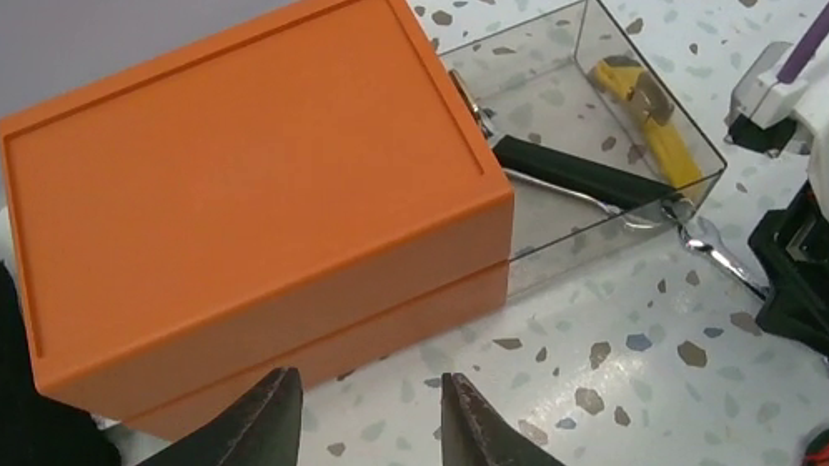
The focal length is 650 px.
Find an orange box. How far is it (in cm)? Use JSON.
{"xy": [245, 188], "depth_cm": 31.3}
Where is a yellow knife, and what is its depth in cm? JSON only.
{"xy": [641, 115], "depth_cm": 43.8}
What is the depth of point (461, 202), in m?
0.294
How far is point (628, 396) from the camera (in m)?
0.396
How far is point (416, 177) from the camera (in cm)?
30.4
